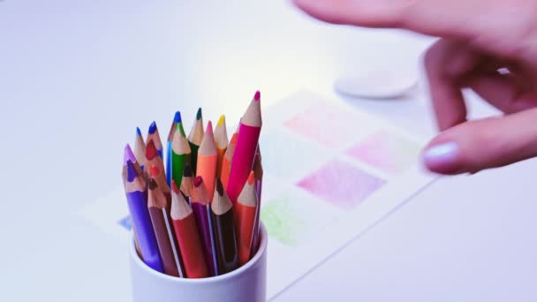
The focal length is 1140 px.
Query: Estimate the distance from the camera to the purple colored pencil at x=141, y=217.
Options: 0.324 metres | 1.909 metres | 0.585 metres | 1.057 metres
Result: 0.585 metres
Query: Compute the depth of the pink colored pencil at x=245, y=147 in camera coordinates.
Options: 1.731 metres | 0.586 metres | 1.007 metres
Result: 0.586 metres
